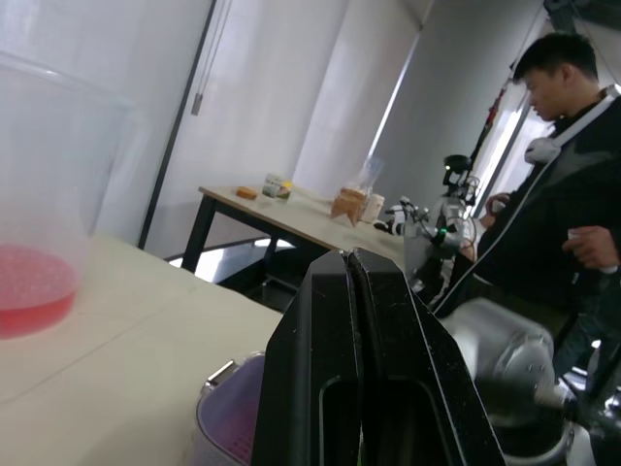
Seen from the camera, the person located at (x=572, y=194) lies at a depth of 910 mm.
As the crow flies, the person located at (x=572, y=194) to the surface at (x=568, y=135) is 162 mm.
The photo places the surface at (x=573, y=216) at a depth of 906 mm.
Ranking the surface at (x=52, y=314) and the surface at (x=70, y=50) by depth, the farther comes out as the surface at (x=70, y=50).
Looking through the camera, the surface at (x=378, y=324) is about 63 mm away.
